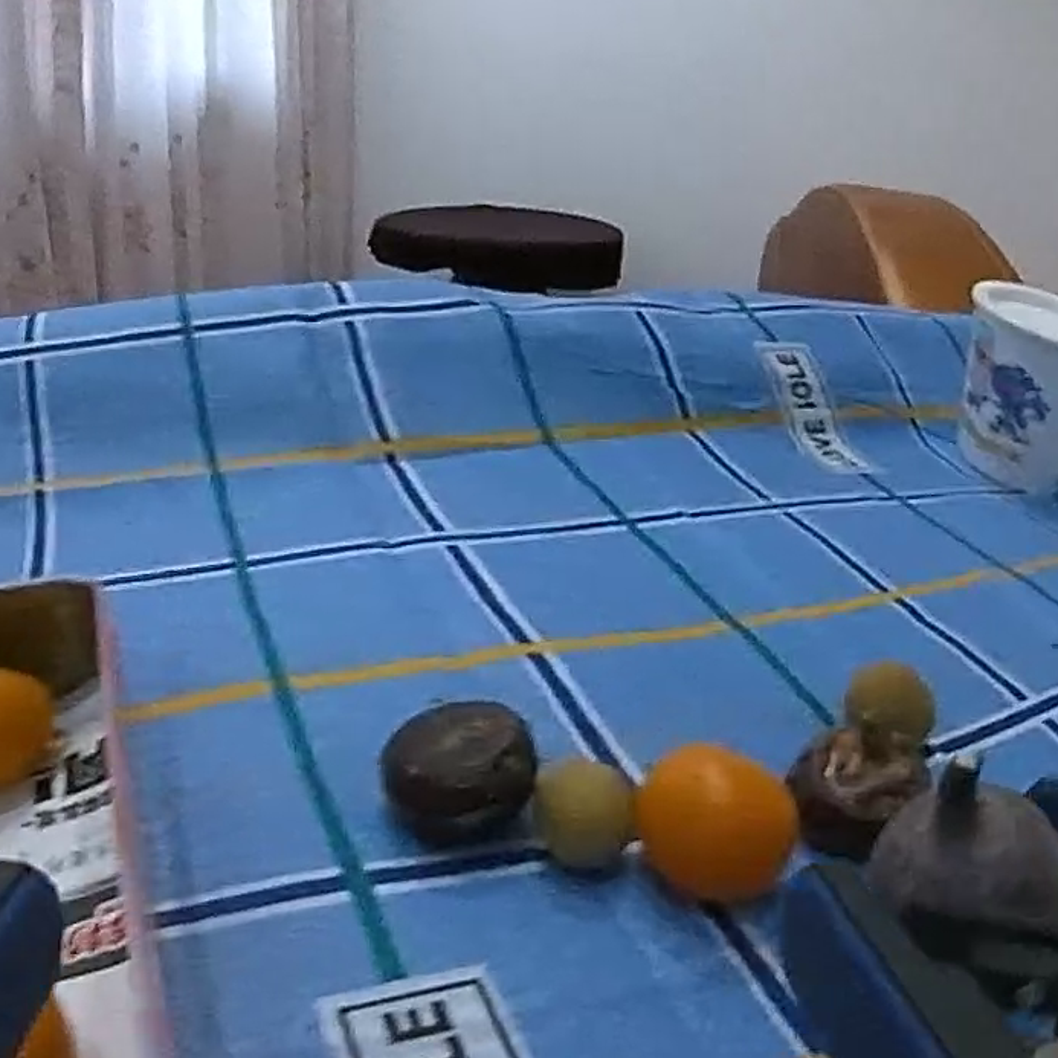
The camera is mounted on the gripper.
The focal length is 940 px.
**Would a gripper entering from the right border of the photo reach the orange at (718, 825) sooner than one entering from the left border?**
Yes.

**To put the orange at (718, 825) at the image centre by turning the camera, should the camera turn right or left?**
Right.

